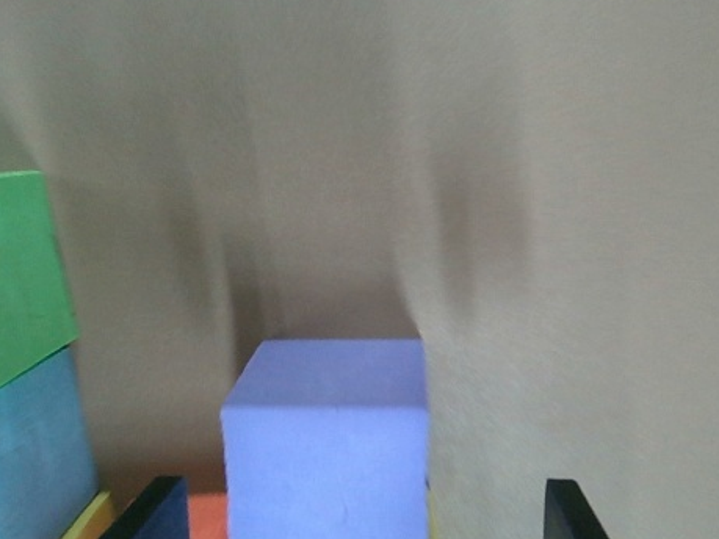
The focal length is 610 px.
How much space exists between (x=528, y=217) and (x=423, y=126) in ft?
0.160

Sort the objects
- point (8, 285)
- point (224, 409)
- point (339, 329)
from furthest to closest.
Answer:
point (339, 329)
point (8, 285)
point (224, 409)

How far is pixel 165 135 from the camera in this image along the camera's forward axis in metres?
0.214

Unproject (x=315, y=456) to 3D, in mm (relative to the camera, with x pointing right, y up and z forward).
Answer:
(-11, -48, 155)

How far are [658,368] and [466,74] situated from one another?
12.9 cm

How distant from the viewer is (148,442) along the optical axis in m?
0.238

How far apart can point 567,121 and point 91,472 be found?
220 millimetres

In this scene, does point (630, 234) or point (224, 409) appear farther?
point (630, 234)

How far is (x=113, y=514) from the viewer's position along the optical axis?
0.245 metres

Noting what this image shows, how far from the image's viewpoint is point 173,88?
8.30 inches

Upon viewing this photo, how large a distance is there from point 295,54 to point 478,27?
0.202ft

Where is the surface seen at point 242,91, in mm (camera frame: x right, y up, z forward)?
(-39, 60, 209)

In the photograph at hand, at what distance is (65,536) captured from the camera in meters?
0.218

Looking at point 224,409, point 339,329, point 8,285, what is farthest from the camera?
point 339,329

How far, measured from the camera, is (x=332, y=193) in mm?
214

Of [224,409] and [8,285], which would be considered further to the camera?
[8,285]

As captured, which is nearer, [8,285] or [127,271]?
[8,285]

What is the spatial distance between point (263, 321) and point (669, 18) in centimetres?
17.5

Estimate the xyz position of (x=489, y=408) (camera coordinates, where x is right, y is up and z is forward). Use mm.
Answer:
(49, -53, 226)

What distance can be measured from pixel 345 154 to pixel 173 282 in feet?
0.255

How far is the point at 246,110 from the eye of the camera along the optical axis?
211 millimetres

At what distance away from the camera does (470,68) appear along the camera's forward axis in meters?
0.203

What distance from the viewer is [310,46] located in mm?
205
